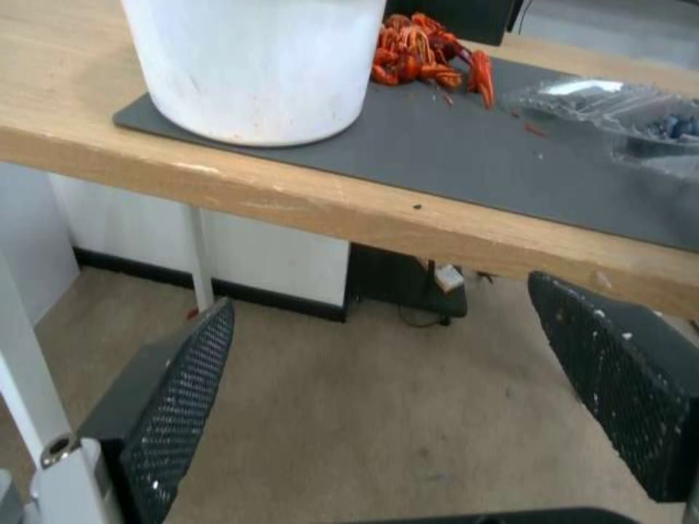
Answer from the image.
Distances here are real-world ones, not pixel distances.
The distance from the spot at pixel (580,183) to the spot at pixel (505,349) is 1.032 metres.
In this image, the depth of the spot at pixel (553,162) is roughly 0.313 metres.
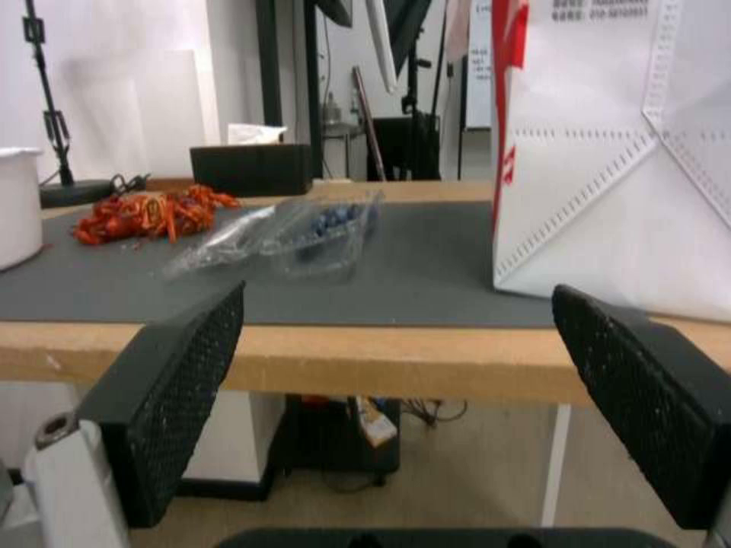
The distance from the spot at pixel (452,507) to the spot at pixel (292,359) is 1.022 metres.
In this image, the depth of the spot at pixel (460,450) is roughly 1.266 metres.
